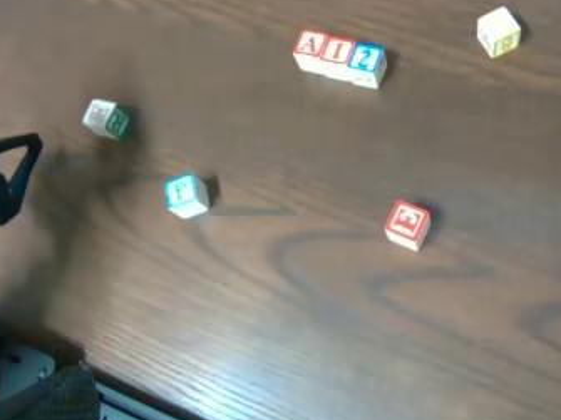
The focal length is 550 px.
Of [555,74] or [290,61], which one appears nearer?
[555,74]

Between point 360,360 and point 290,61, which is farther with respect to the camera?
point 290,61

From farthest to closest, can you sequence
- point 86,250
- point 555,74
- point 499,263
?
point 86,250, point 555,74, point 499,263

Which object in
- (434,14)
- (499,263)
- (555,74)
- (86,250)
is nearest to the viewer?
(499,263)

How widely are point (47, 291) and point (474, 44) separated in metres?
0.50

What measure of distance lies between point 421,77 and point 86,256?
38.6 centimetres

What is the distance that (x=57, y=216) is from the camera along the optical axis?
61.4 centimetres

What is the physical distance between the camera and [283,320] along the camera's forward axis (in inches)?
19.54

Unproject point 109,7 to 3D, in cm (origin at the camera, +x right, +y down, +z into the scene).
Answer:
(-20.6, -24.9, 69.6)

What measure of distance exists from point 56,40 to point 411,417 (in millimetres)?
598

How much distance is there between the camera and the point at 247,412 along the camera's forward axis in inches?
18.89

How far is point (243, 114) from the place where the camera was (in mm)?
583

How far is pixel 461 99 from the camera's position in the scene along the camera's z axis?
0.51m

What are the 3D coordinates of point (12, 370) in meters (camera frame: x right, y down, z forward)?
(-0.241, 0.147, 0.532)

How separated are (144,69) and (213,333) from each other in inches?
12.52

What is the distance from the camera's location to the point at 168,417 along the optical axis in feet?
1.61

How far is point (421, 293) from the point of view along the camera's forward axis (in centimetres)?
46.4

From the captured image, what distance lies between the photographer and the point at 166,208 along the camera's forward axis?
0.57m

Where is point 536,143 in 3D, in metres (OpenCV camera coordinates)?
(0.236, -0.062, 0.472)

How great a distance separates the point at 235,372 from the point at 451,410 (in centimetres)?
19.1

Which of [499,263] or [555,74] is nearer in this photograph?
[499,263]

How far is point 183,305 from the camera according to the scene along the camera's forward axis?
0.53 metres

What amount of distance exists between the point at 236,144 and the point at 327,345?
22.6cm
